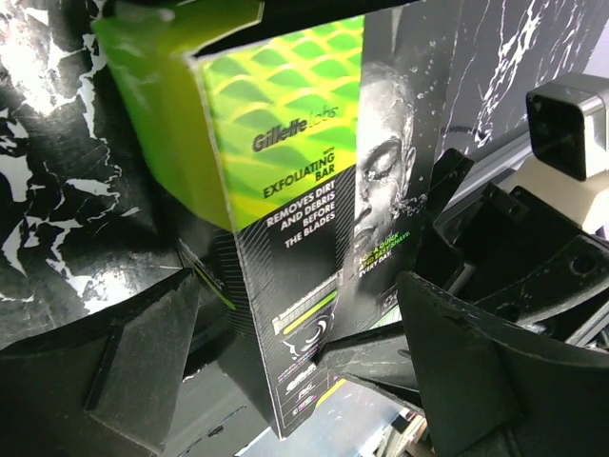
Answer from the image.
the point at (50,354) depth (from camera): 6.4 centimeters
nearest pick (the point at (29,73), the point at (115,284)): The point at (29,73)
the point at (137,332) to the point at (543,80) dist: 44.5 centimeters
the point at (29,73) / the point at (424,325) distance: 13.3 centimeters
shallower of the point at (543,80) and the point at (299,258): The point at (299,258)
viewer distance to the point at (424,325): 12.0 centimeters
the point at (137,332) camera range: 9.2 centimeters
